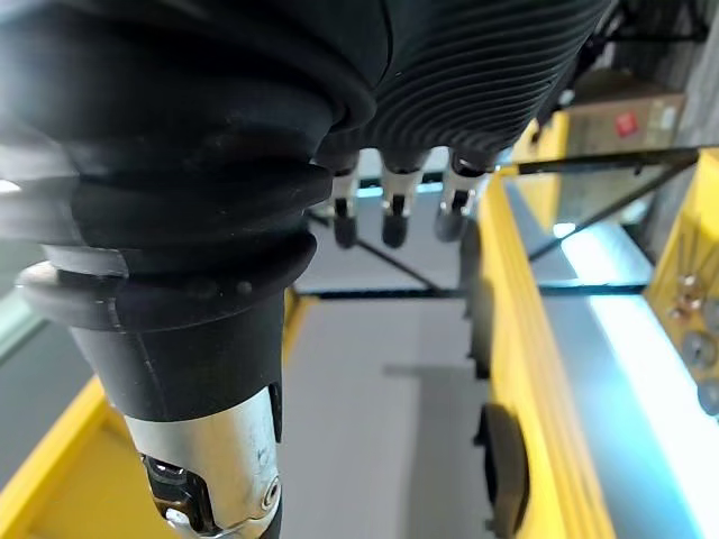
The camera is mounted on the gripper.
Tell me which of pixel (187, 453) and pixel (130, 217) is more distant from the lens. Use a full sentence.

Comparing how far pixel (187, 453) and pixel (130, 217) are from the camera, the farther is pixel (187, 453).

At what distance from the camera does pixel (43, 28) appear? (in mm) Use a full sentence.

Pixel (43, 28) is at a depth of 38 mm.

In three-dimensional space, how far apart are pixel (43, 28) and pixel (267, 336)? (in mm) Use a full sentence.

The segment joining pixel (43, 28) and pixel (267, 336) has a length of 60 mm.

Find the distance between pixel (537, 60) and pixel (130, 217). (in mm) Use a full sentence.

Going straight from pixel (537, 60) to pixel (130, 217) covers 87 mm.

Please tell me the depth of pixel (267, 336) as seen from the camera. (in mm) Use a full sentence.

Pixel (267, 336) has a depth from the camera of 78 mm.

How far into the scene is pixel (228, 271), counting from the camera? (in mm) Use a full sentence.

The depth of pixel (228, 271) is 64 mm.

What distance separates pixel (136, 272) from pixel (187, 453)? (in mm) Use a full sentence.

The estimated distance from pixel (187, 453) to pixel (136, 272) is 48 mm.

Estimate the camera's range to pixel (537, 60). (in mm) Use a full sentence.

Pixel (537, 60) appears at a camera distance of 74 mm.

